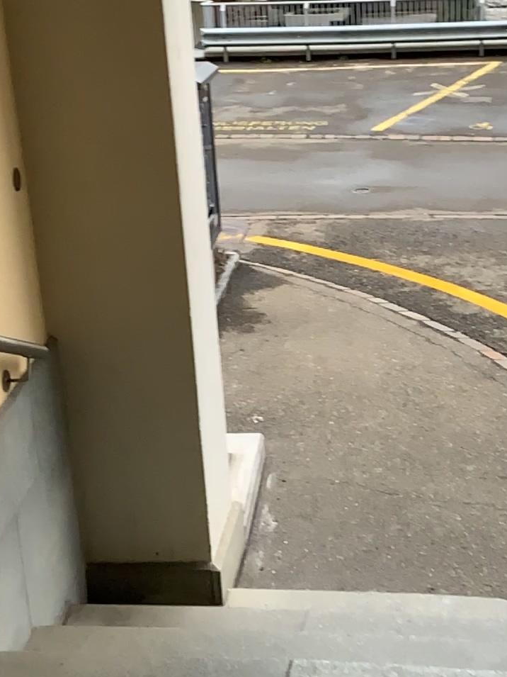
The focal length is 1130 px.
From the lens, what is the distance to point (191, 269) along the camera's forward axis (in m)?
3.53

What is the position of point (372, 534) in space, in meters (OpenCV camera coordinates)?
(0.46, 0.76, 4.37)

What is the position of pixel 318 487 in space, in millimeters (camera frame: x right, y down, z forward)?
(279, 626, 4765)

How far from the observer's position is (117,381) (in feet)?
12.0

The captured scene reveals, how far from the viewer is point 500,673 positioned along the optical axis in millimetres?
2800

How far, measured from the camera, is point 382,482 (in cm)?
477

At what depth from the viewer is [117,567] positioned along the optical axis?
155 inches

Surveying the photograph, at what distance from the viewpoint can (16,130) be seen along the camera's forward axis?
3404 mm

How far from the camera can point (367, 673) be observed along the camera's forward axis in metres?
2.78

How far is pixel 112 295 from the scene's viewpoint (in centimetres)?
357

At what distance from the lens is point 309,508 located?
459cm

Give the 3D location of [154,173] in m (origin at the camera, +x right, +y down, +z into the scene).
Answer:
(-0.30, -0.50, 3.42)
